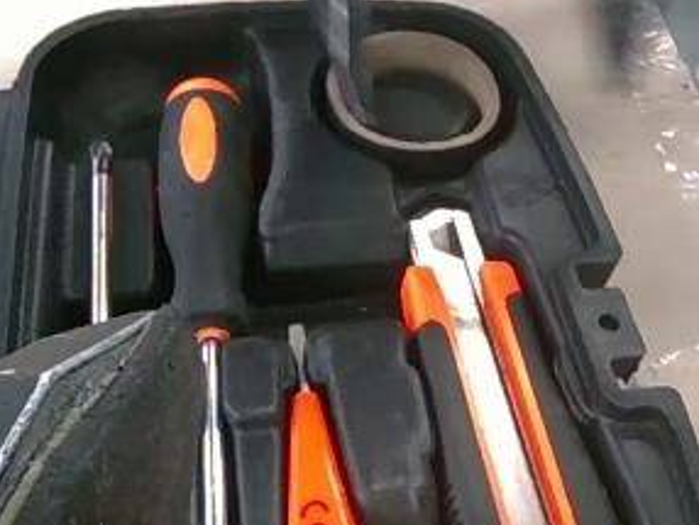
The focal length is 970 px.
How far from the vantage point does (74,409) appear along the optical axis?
73 mm

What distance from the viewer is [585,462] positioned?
7.97 inches

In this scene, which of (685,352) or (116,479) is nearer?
(116,479)

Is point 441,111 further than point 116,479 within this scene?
Yes

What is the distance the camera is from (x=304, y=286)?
0.770 feet

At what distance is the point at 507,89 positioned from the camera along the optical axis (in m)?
0.27

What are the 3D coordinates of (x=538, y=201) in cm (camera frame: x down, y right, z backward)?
(-1.6, 4.8, -24.4)

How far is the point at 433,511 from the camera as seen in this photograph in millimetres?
194

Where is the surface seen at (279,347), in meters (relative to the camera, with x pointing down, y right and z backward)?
(0.019, -0.015, -0.213)

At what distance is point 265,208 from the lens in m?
0.24

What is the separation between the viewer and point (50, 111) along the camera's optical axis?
256mm

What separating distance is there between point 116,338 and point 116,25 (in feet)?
0.66

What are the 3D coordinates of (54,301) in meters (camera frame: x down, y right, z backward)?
(0.009, -0.065, -0.222)

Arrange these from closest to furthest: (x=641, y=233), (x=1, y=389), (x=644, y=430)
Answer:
(x=1, y=389) < (x=644, y=430) < (x=641, y=233)

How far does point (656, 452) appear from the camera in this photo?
198 mm

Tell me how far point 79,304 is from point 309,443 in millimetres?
65

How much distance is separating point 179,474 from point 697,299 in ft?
0.63

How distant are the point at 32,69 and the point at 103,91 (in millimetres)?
19

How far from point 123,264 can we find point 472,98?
0.350ft

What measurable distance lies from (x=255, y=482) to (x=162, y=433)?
11.2 cm

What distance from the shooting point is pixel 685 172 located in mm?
281

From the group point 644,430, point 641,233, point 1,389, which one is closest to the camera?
point 1,389
